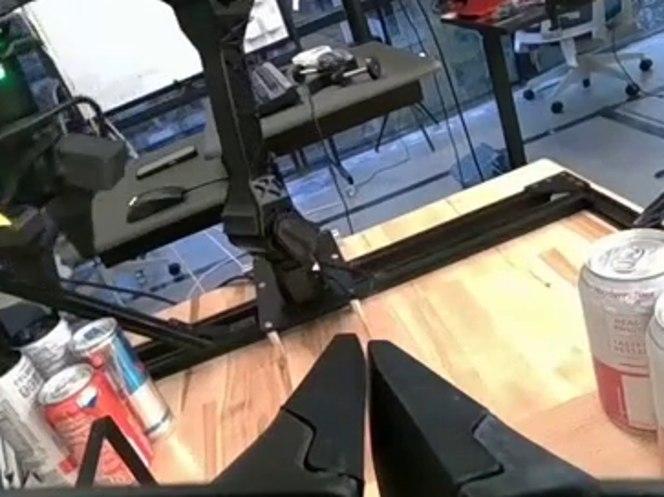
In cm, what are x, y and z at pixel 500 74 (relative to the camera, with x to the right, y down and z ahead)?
(75.1, -78.0, 267.2)

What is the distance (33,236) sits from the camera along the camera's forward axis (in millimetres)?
480

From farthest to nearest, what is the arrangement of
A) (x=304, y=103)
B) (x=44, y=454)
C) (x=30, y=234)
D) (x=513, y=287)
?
(x=304, y=103), (x=513, y=287), (x=44, y=454), (x=30, y=234)

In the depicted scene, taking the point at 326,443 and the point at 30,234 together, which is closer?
the point at 326,443

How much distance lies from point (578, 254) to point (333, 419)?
2.151ft

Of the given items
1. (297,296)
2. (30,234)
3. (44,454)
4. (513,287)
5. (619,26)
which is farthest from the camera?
(619,26)

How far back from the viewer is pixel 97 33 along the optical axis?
10.087 feet

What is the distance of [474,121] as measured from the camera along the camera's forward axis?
3.640 m

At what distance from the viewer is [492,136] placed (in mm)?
3377

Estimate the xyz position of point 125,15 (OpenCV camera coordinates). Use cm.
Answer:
(-107.7, -121.3, 307.0)

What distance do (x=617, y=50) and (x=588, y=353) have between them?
11.893ft

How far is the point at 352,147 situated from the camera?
372.3 cm

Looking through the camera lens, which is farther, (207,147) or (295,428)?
(207,147)

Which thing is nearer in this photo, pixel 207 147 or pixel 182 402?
pixel 182 402

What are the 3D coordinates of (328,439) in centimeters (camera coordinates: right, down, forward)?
(0.0, 2.2, 6.6)

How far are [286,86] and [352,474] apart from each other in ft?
3.808

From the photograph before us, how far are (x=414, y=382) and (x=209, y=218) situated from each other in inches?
41.61

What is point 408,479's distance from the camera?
0.074 m

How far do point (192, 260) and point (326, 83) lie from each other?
2045 mm

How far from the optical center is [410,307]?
2.259ft

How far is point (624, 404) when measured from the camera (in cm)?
37.7

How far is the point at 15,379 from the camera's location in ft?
1.747

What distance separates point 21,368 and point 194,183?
695 millimetres
